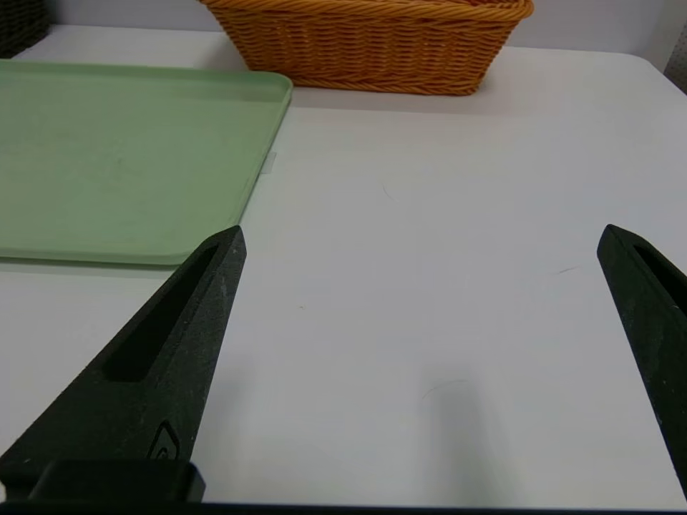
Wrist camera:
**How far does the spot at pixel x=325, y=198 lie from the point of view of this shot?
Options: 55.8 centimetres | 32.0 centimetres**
32.0 centimetres

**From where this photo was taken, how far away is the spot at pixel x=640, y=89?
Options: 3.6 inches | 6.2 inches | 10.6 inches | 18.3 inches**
18.3 inches

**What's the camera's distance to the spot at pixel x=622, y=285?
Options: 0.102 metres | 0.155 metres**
0.102 metres

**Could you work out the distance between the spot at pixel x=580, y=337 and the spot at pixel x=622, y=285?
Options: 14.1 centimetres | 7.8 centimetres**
14.1 centimetres

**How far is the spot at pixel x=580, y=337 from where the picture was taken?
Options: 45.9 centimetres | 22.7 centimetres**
22.7 centimetres

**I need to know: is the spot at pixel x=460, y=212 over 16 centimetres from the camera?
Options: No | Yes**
Yes

